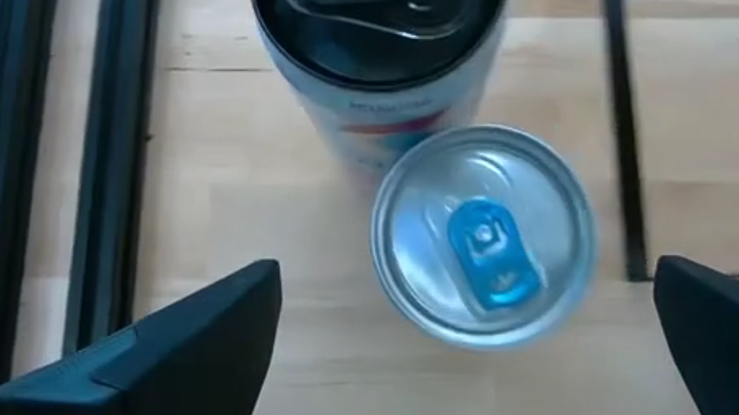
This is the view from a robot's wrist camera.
<question>Is the can at (482, 233) more than 0.028 meters wide, edge to edge?</question>
<answer>yes</answer>
